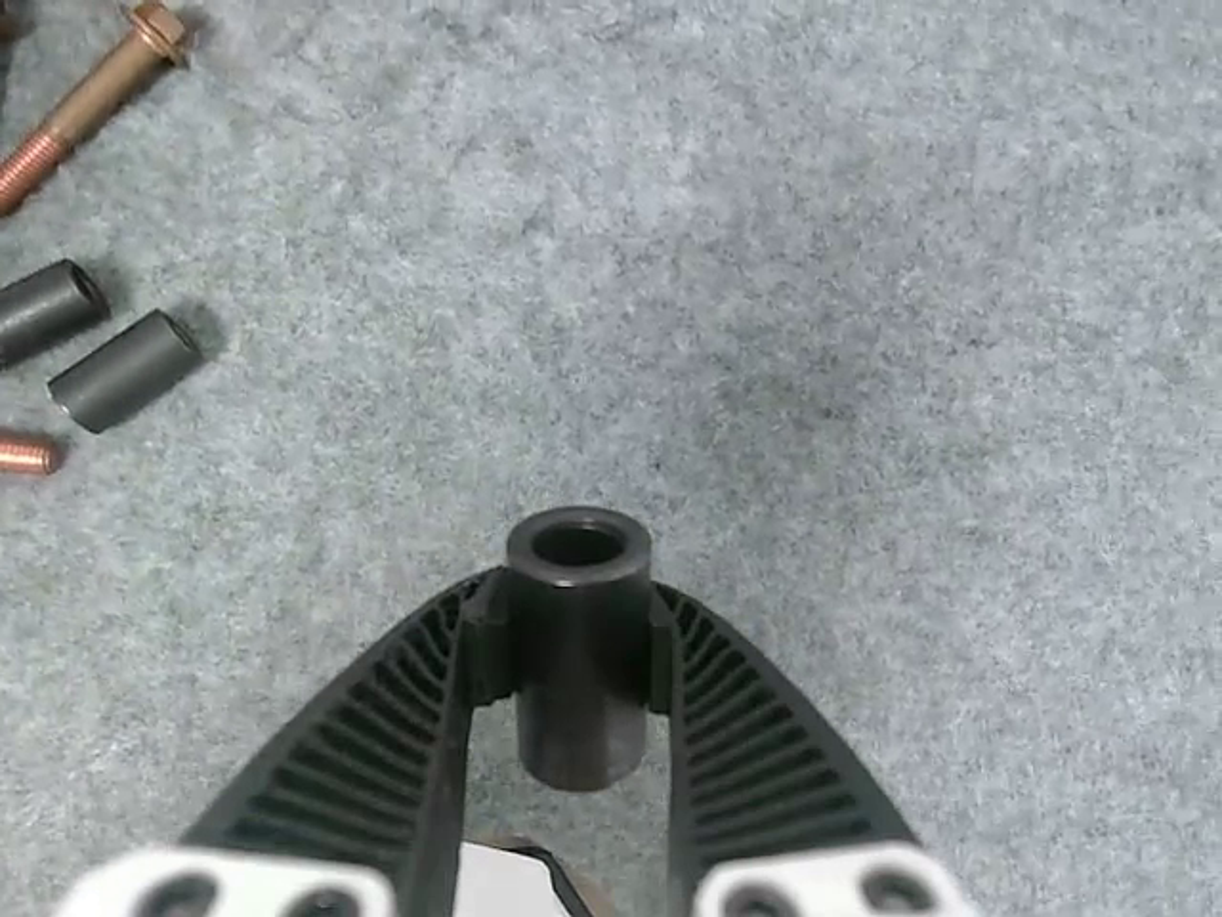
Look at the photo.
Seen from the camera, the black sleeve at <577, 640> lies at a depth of 4.7 inches.
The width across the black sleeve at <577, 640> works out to 0.8 inches.
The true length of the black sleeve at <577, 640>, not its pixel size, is 1.7 inches.
